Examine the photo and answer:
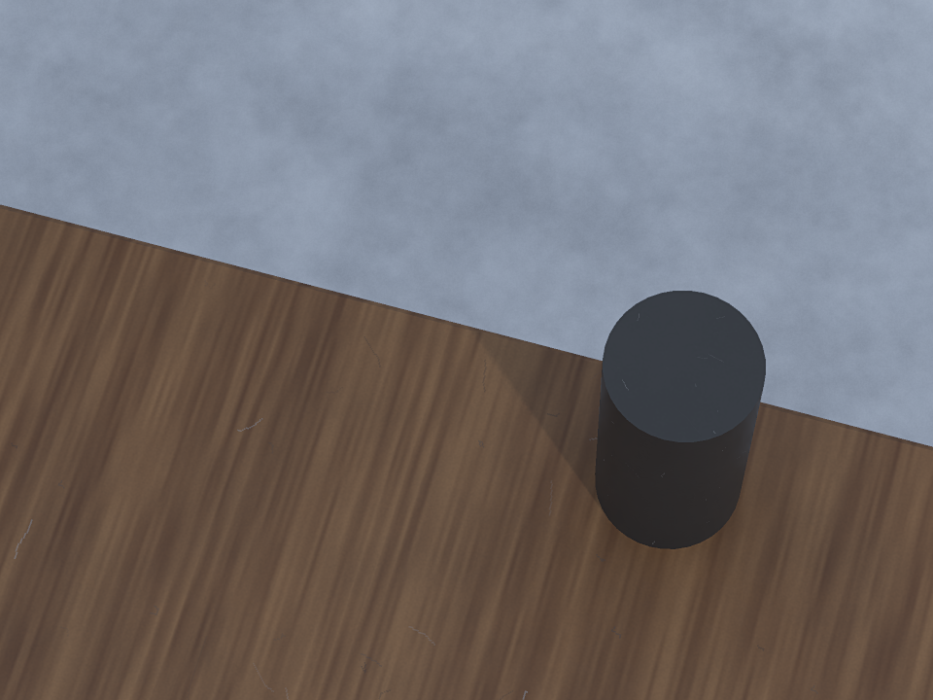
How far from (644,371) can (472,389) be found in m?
0.104

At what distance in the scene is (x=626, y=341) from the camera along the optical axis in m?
0.699

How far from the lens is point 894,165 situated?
1.743m

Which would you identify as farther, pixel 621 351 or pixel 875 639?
pixel 875 639

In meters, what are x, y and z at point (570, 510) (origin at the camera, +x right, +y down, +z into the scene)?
(0.029, 0.046, 0.775)

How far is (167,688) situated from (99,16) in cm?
109.4

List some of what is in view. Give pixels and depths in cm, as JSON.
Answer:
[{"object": "cylinder", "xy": [676, 417], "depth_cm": 69.1}]

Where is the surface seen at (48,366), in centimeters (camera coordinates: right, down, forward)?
(-12.1, 0.5, 79.5)

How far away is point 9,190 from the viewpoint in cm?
175.0

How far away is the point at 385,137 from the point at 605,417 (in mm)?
1061

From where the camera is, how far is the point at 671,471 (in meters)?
0.709

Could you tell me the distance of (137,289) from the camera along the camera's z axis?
804 millimetres

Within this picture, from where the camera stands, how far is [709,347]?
0.698 m

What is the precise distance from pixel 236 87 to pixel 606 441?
108.4cm

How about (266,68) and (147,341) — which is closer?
(147,341)

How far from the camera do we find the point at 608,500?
76.0 cm

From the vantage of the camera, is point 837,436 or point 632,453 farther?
point 837,436

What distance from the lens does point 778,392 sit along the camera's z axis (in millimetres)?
1687
